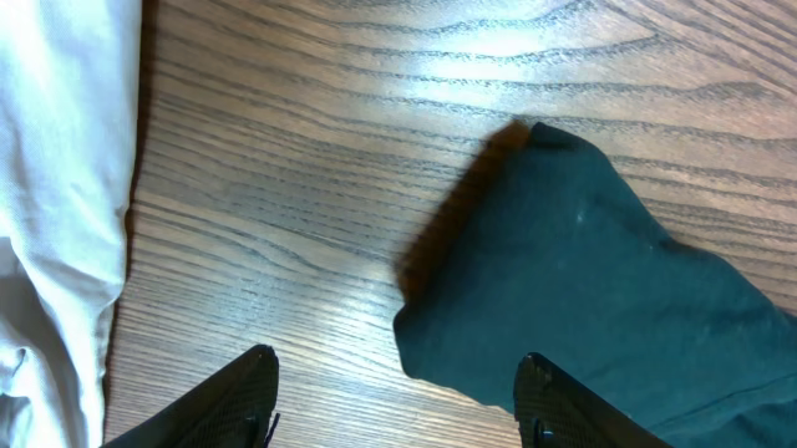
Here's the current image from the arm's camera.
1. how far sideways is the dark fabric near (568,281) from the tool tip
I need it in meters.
0.067 m right.
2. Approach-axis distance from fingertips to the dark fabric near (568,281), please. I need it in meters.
About 0.063 m along the axis.
